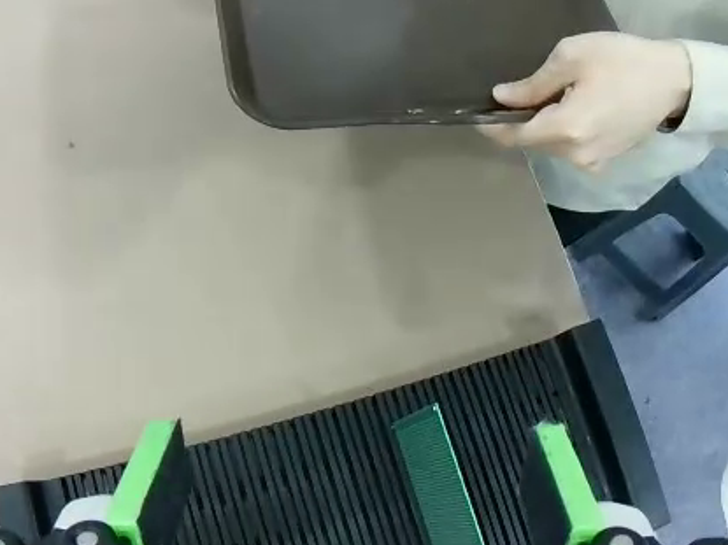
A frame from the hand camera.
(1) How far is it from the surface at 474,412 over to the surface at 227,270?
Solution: around 225 mm
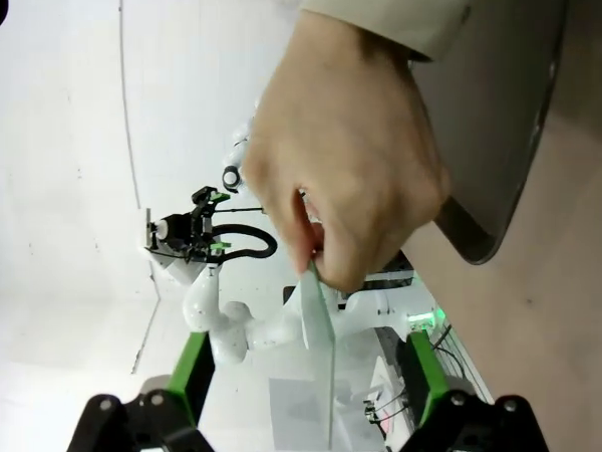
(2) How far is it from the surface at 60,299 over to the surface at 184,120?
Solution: around 2642 mm
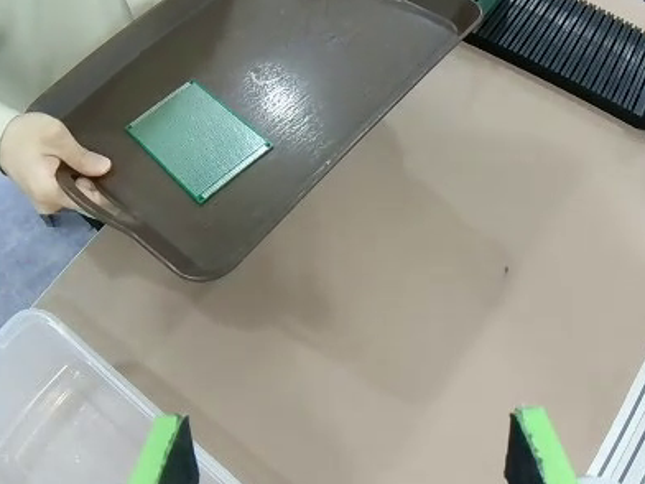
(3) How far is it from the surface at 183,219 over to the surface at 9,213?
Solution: around 1516 mm
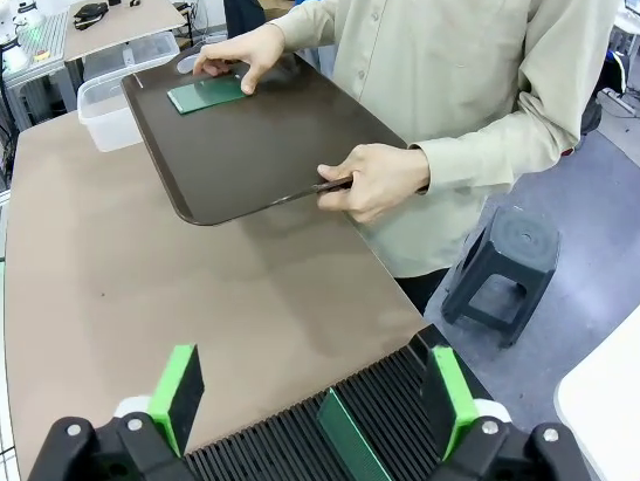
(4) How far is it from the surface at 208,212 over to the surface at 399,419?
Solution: around 325 mm
